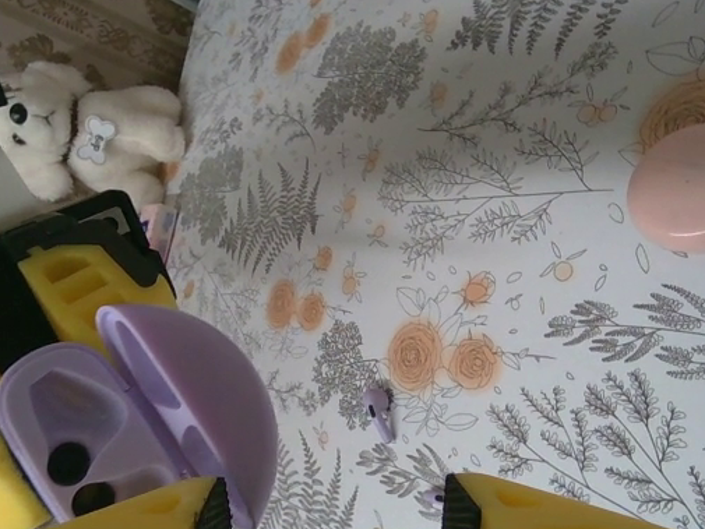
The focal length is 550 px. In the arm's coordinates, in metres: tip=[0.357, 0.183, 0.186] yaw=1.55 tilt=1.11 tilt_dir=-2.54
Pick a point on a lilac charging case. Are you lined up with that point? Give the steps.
Lilac charging case: at (98, 433)
Going straight down, the gripper lands at: (694, 495)
Error right in the image: about -0.029 m
Error up in the image: about 0.011 m
Image right, in the arm's axes = (cos(yaw), sin(yaw)) = (cos(1.55), sin(1.55)) = (0.021, 1.000)
Image up, in the arm's axes = (-sin(yaw), cos(yaw)) = (-1.000, 0.021)
Move = error right * image right + error up * image up = -0.029 * (0.021, 1.000) + 0.011 * (-1.000, 0.021) = (-0.012, -0.029) m
Target = tip + move = (0.357, 0.183) + (-0.012, -0.029) = (0.345, 0.154) m
Length of the move = sqrt((-0.012)^2 + (-0.029)^2) = 0.031 m
Lined up (within 0.02 m)? 0.031 >= 0.02, so no
